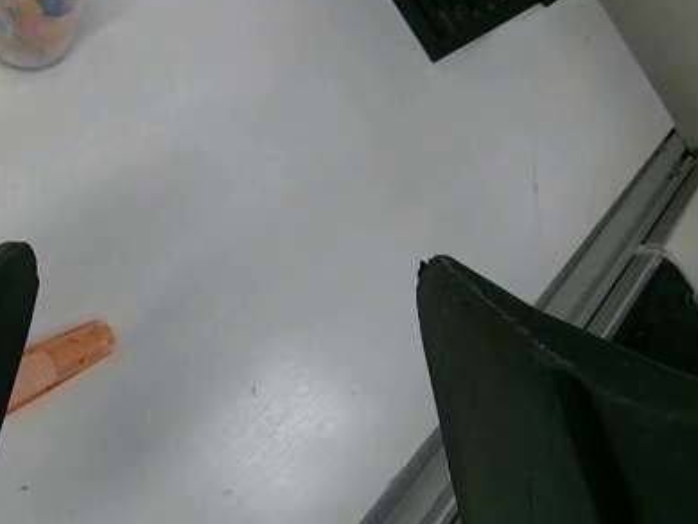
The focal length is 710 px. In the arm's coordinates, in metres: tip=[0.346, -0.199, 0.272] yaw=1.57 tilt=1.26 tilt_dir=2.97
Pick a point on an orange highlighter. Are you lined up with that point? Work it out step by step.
Orange highlighter: pixel (54, 359)
Going straight down, the gripper lands at: (13, 362)
Error right in the image: about 0.019 m
Error up in the image: about 0.001 m
Image right, in the arm's axes = (cos(yaw), sin(yaw)) = (cos(1.57), sin(1.57)) = (0.001, 1.000)
Image up, in the arm's axes = (-sin(yaw), cos(yaw)) = (-1.000, 0.001)
Move = error right * image right + error up * image up = 0.019 * (0.001, 1.000) + 0.001 * (-1.000, 0.001) = (-0.001, 0.019) m
Goal = tip + move = (0.346, -0.199) + (-0.001, 0.019) = (0.345, -0.180) m
Length of the move = sqrt((-0.001)^2 + 0.019^2) = 0.019 m
Lined up (within 0.02 m)? 0.019 < 0.02, so yes
